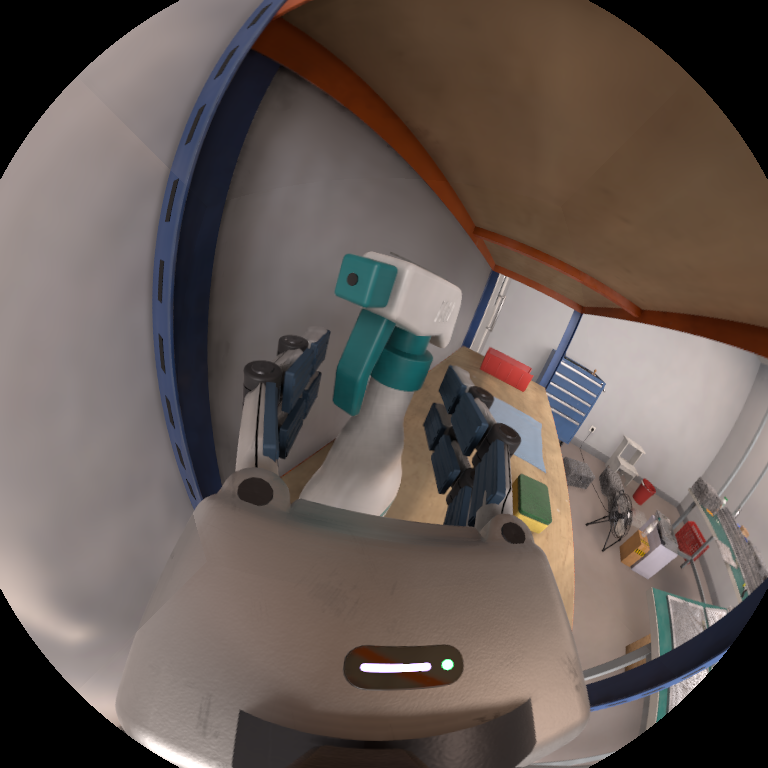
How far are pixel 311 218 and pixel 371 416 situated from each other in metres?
0.15

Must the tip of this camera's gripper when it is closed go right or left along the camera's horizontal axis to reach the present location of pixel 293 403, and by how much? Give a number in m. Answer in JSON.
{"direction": "left", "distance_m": 0.035}

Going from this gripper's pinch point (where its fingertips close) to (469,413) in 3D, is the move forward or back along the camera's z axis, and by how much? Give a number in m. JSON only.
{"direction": "back", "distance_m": 0.033}

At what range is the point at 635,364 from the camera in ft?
7.20

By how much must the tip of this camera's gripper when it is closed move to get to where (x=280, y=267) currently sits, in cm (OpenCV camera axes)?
(-7.4, -9.2, 2.1)

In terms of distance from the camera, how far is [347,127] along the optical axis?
5.24 inches

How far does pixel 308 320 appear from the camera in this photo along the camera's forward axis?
0.23 meters

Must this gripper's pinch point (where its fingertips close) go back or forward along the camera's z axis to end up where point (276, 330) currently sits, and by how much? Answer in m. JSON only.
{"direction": "forward", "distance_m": 0.051}

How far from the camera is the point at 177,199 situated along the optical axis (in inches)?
2.51

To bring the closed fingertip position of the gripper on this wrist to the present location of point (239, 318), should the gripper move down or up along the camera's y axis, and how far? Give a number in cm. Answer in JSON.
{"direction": "up", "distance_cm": 5.2}

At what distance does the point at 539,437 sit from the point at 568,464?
2.12 metres

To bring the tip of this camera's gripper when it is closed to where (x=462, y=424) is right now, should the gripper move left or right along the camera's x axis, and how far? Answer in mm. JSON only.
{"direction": "right", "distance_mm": 40}

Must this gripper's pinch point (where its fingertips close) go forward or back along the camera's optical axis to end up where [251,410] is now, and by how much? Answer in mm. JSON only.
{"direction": "back", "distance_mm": 75}

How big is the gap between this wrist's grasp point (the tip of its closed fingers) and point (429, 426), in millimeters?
40

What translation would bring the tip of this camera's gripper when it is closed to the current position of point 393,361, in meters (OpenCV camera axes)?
(0.007, -0.017, -0.019)

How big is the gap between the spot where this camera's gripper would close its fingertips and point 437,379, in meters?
0.60

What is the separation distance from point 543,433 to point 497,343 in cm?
270.8

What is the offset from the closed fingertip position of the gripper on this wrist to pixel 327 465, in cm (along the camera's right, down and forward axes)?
(-3.3, 4.6, 0.9)

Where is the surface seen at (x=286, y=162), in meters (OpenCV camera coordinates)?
(-0.064, -0.145, 0.120)

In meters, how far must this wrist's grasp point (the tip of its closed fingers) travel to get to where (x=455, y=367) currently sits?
0.05
